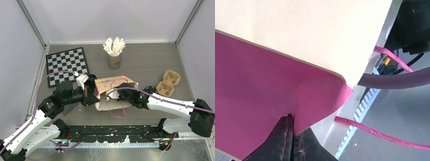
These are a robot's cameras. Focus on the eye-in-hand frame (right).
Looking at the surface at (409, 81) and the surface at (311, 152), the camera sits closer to the surface at (311, 152).
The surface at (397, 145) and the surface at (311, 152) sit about 529 mm from each other.
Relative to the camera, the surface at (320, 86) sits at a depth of 114 mm.
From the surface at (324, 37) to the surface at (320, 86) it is 18 mm.
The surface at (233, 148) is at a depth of 184 mm.
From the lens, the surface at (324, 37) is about 114 mm away.
